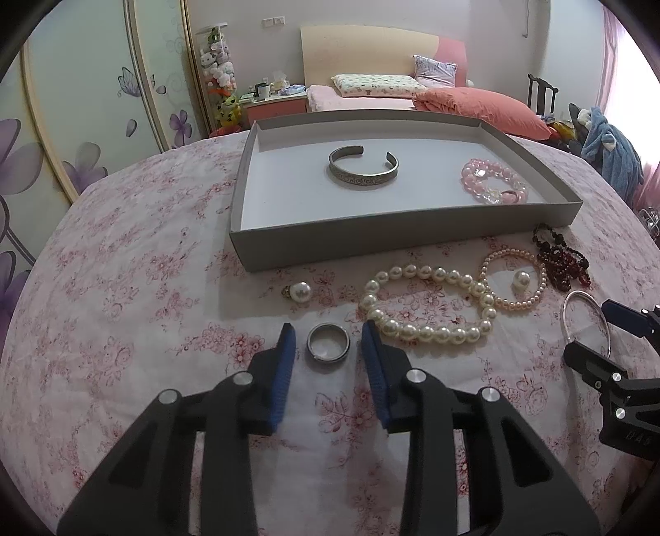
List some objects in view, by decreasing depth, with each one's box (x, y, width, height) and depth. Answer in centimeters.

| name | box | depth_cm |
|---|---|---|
| pink pillow | [413, 87, 139, 54] | 86.1 |
| pink crystal bracelet | [461, 159, 67, 46] | 21.9 |
| pearl earring | [282, 282, 30, 21] | 13.7 |
| pearl earring | [513, 270, 17, 20] | 13.5 |
| white pearl bracelet | [359, 264, 138, 81] | 13.4 |
| small pink pearl bracelet | [477, 248, 70, 63] | 13.1 |
| silver ring | [306, 323, 44, 41] | 12.1 |

